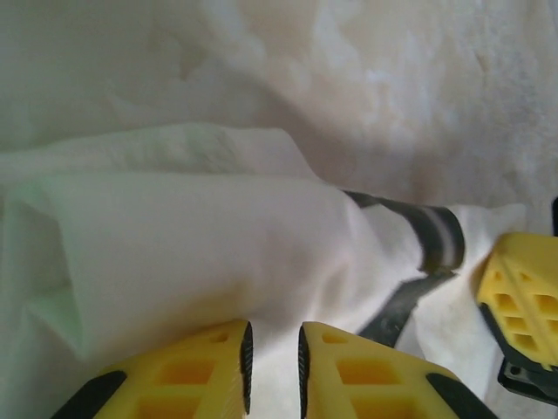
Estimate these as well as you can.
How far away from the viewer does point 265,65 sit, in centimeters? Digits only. 12.7
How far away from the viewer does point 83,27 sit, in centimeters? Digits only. 9.1
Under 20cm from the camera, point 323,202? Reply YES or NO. YES
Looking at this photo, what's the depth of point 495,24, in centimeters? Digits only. 23.6
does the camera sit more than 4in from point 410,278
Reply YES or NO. YES
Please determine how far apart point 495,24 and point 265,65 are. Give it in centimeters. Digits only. 20.6
